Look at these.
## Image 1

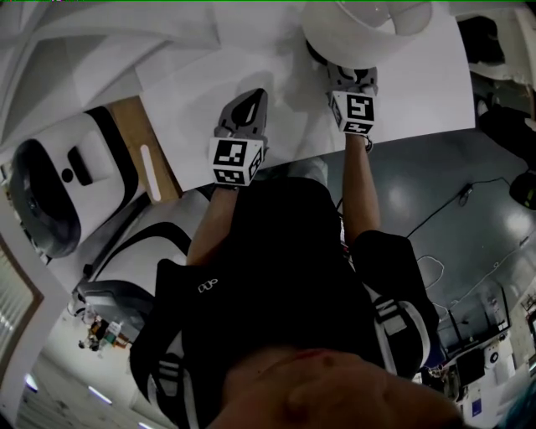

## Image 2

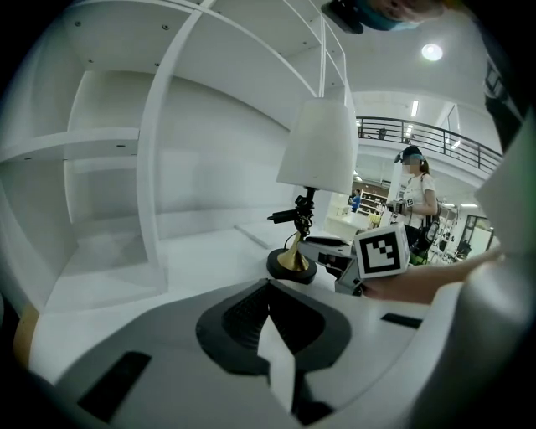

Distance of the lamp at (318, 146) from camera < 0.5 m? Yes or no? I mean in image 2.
yes
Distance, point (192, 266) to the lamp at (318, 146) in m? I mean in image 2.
It comes to 0.370 m.
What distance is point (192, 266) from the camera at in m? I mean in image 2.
Around 0.272 m.
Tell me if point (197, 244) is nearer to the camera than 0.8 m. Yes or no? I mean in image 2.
yes
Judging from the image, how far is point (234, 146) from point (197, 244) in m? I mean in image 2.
Roughly 0.386 m.
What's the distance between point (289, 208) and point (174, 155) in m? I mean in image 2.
I'd say 0.681 m.
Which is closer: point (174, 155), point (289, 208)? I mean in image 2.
It's point (174, 155).
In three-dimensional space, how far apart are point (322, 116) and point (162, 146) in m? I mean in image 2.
Straight line: 0.429 m.
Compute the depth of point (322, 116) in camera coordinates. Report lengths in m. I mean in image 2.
Around 0.178 m.
